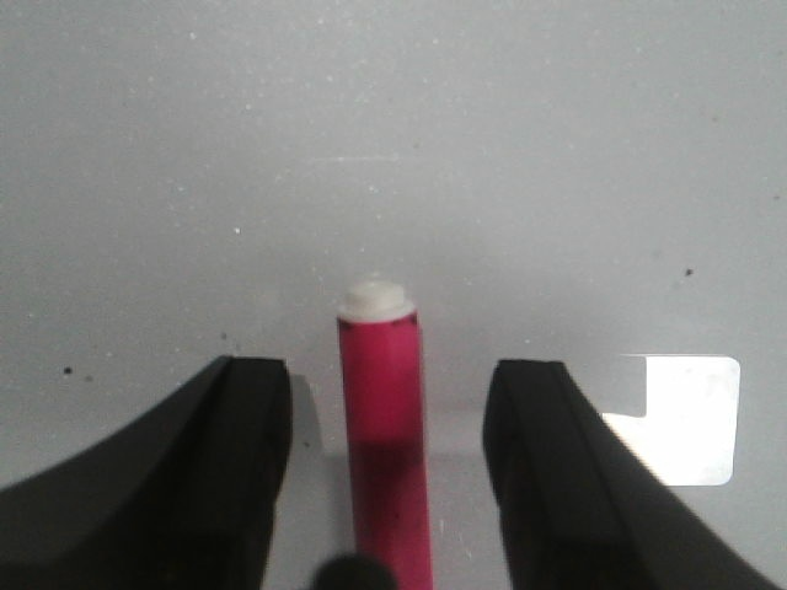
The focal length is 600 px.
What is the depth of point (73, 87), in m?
0.127
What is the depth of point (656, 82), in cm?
12.3
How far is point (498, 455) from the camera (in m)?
0.103
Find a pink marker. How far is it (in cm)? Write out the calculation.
Pixel: (378, 322)
Edges: (348, 439), (423, 433)
Span in the image = √((423 - 348)² + (439 - 433)²) = 75 px
Physical span ≈ 1.5 cm
Depth = focal length × physical span / span in the image = 600 × 1.5 / 75 = 12.0 cm
